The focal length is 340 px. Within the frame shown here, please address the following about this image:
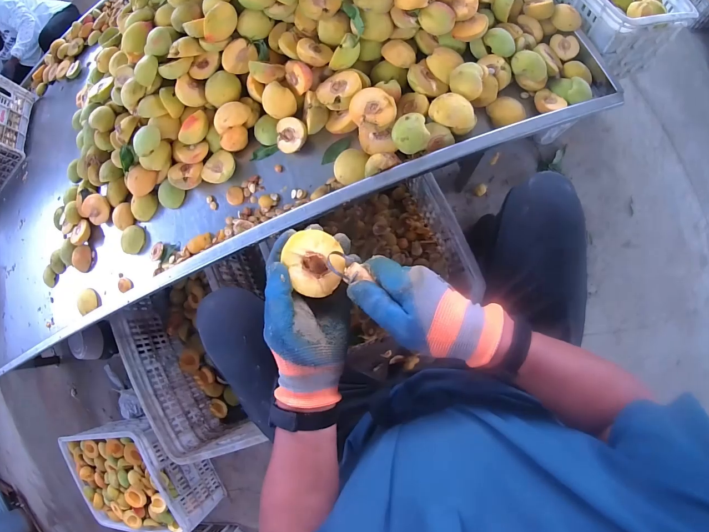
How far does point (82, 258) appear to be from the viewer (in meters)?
0.575

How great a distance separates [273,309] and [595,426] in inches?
15.04

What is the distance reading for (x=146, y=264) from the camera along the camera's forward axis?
56.2 cm

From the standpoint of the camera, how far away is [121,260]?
0.580 metres

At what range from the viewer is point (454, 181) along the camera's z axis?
0.944m

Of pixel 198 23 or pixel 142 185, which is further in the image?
pixel 142 185

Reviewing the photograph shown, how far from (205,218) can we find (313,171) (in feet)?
0.671

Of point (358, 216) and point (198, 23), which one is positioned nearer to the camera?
point (198, 23)

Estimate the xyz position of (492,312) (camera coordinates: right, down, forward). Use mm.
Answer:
(142, 49, 330)

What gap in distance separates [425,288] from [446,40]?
45.6cm

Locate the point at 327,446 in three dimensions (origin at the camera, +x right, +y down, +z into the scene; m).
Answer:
(-0.033, 0.206, 0.349)

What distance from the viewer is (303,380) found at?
330 millimetres

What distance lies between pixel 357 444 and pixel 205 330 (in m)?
0.267

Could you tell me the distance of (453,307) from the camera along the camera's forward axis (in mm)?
324

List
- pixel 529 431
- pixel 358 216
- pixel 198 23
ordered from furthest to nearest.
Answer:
pixel 358 216 → pixel 198 23 → pixel 529 431

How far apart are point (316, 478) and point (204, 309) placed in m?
0.270

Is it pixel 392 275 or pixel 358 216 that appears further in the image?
pixel 358 216

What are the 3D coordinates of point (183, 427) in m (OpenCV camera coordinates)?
(-0.468, 0.439, 0.766)

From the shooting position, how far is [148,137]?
482mm

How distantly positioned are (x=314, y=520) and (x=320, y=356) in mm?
201

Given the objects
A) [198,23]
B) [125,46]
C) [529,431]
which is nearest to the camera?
[529,431]

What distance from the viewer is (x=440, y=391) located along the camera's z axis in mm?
423

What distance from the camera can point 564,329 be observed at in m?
0.382
